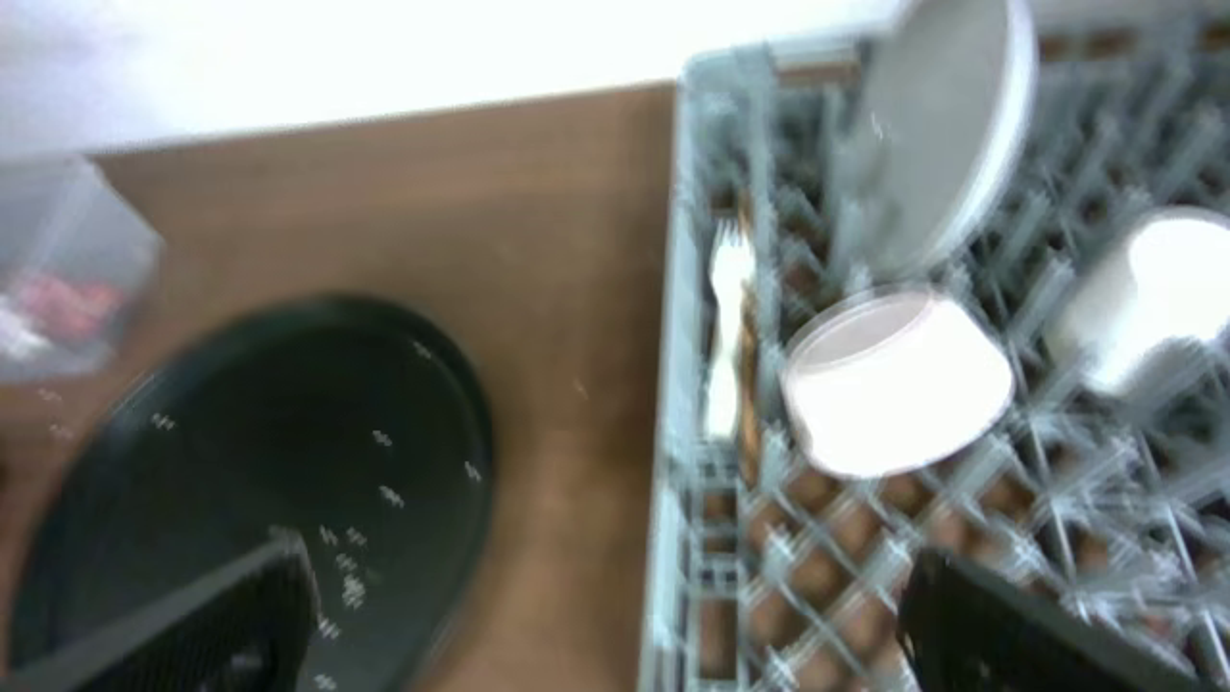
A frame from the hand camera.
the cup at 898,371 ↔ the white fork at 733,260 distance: 15.6 centimetres
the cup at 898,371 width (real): 10.5 centimetres
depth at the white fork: 42.8 centimetres
